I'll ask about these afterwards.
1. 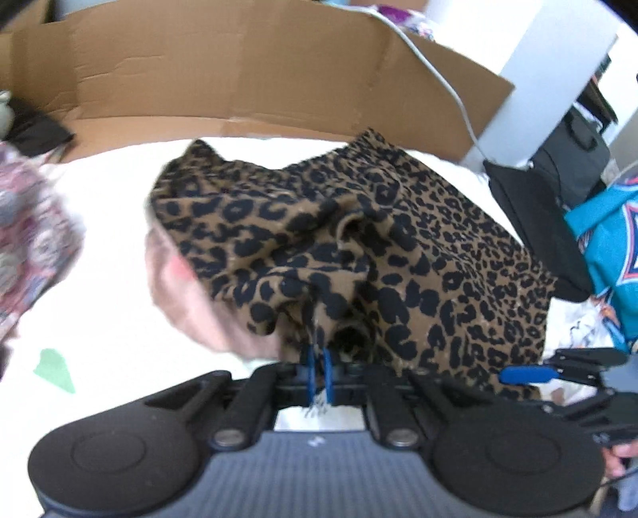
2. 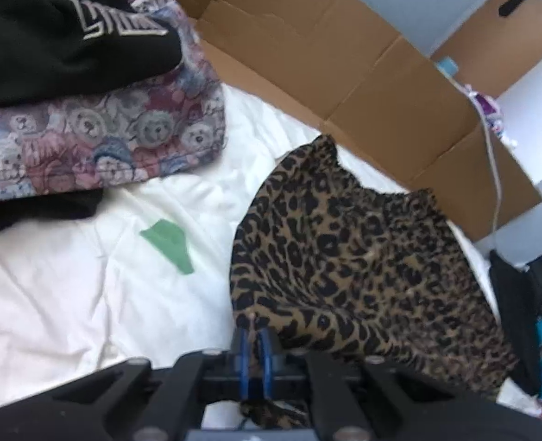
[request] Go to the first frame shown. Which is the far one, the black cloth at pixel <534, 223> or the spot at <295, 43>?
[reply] The black cloth at pixel <534, 223>
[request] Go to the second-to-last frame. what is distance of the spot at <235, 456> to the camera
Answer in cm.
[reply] 5.4cm
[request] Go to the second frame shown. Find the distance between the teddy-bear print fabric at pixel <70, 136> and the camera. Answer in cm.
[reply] 23.2cm
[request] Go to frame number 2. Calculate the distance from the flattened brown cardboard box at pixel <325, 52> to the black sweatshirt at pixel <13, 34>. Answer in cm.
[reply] 48.5cm
